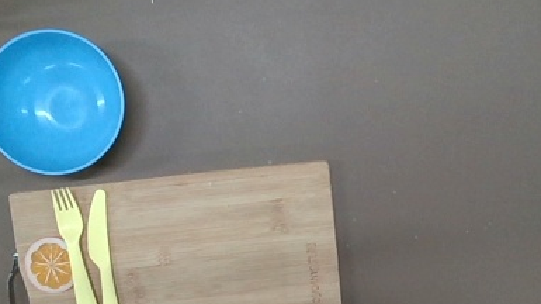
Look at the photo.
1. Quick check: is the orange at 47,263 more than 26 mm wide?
yes
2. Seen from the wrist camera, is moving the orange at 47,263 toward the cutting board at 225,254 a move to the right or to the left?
right
